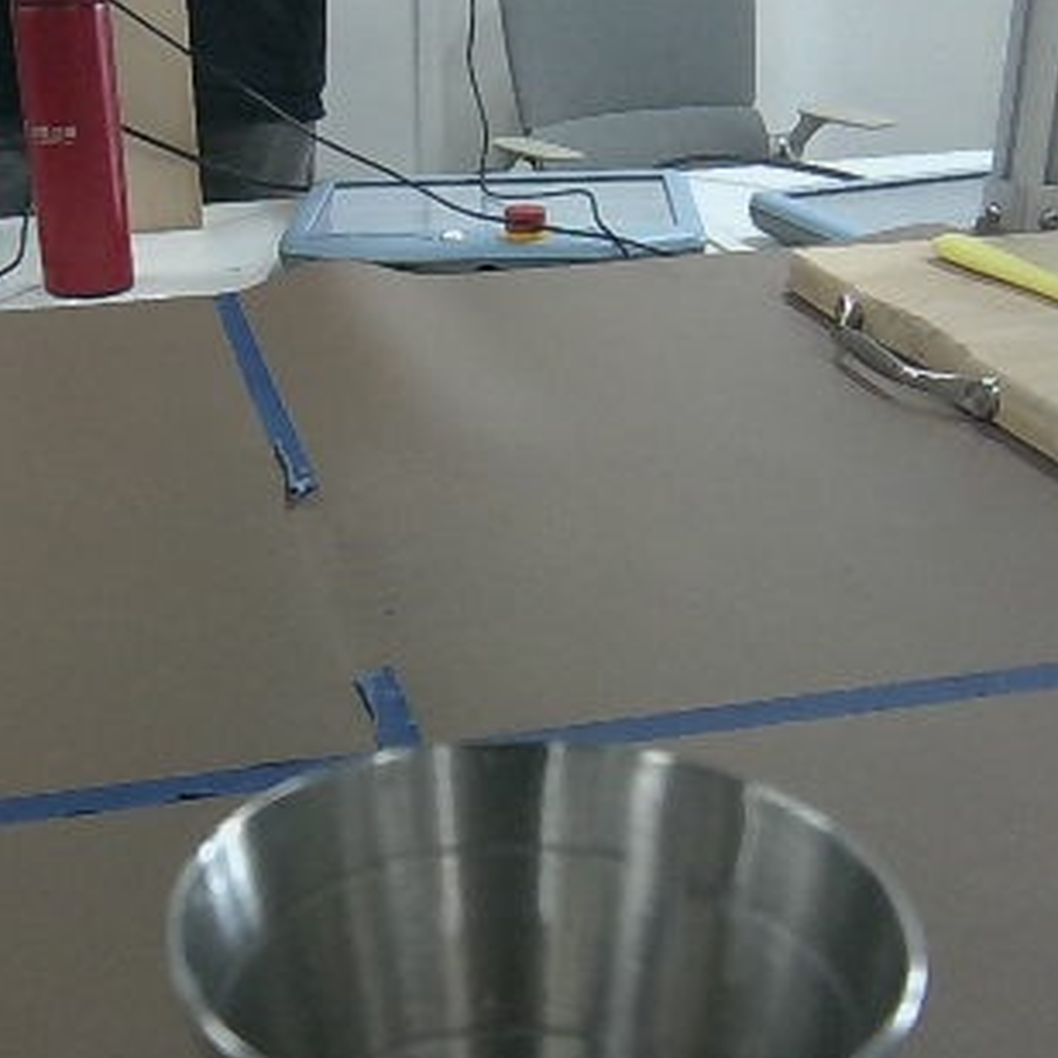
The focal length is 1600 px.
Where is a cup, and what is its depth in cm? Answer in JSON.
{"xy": [551, 1015], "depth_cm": 20.8}
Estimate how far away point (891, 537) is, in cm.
45.4
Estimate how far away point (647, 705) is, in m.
0.37
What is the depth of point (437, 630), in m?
0.41
